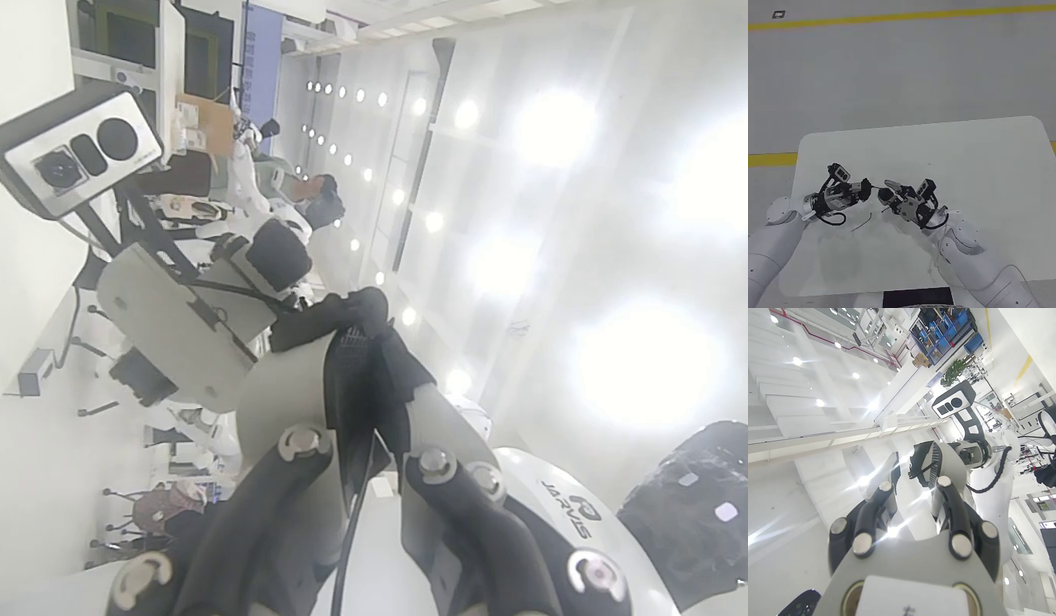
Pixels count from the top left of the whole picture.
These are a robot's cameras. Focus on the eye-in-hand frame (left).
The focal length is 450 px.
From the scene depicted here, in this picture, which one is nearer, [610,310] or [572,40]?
[610,310]

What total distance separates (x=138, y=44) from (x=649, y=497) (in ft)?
10.13

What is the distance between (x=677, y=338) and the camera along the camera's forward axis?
307.2cm

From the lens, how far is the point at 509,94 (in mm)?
4937

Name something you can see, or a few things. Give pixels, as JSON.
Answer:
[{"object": "zip tie", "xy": [346, 534]}]

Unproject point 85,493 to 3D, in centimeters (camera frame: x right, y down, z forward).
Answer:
(-202.0, 132.2, 306.5)

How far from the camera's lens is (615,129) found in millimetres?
3765

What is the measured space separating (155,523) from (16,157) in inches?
151.07

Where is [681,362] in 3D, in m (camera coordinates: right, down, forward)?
(2.112, 0.392, 3.026)

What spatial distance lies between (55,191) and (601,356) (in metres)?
4.01

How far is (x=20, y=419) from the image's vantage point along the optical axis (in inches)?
83.10

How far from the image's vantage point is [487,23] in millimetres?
5345

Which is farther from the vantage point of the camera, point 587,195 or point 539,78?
point 539,78

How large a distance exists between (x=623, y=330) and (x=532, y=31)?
3.19 metres

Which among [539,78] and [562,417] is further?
[539,78]

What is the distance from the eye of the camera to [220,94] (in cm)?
288.8

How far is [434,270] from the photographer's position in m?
5.91

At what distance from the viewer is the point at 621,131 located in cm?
369.6
